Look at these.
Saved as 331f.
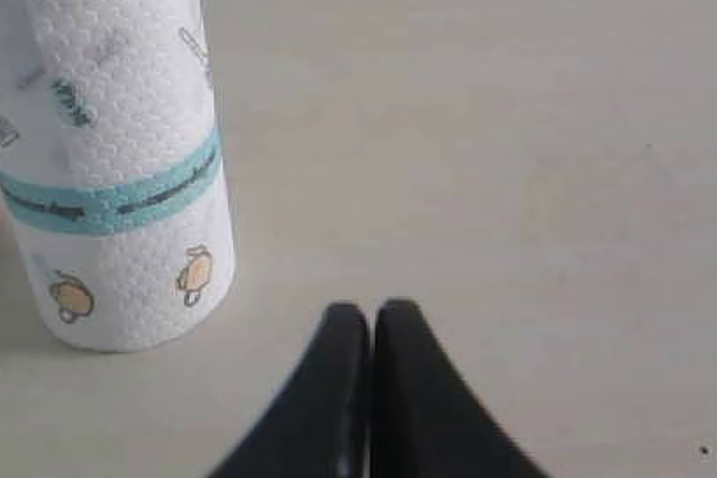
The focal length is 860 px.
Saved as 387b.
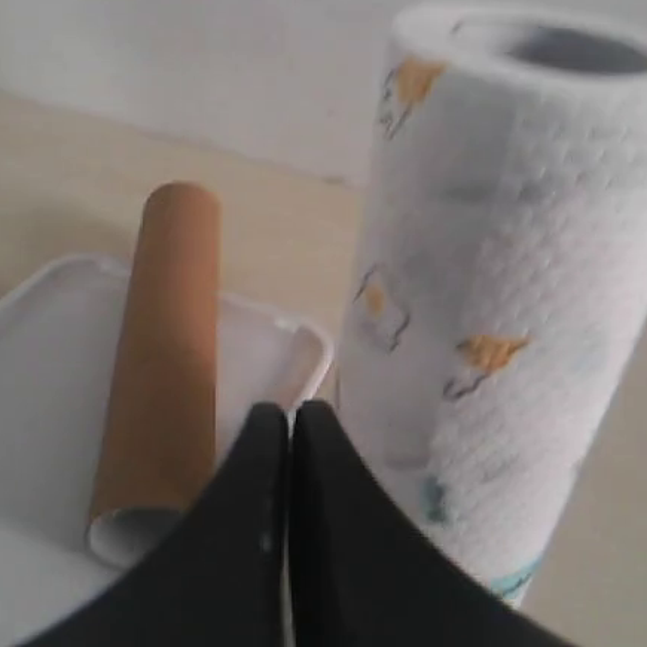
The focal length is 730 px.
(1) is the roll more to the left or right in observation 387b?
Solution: right
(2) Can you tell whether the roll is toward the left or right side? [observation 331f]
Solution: left
